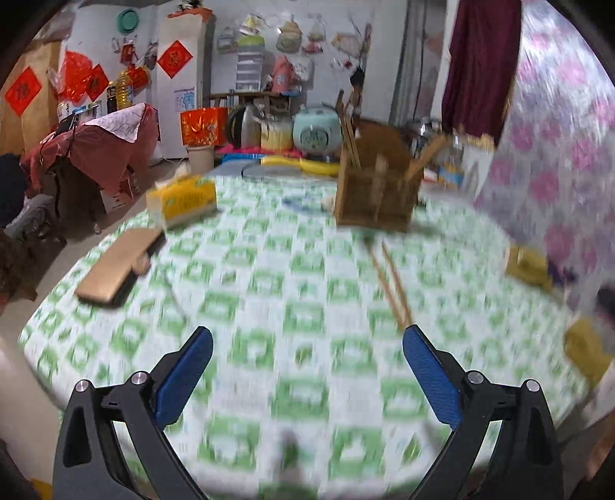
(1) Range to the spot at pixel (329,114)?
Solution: approx. 34.3 in
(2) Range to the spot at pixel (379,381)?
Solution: approx. 7.5 in
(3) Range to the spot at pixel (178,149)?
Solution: approx. 82.9 in
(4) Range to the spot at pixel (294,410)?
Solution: approx. 6.3 in
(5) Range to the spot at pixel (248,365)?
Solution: approx. 7.5 in
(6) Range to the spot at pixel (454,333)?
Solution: approx. 9.5 in
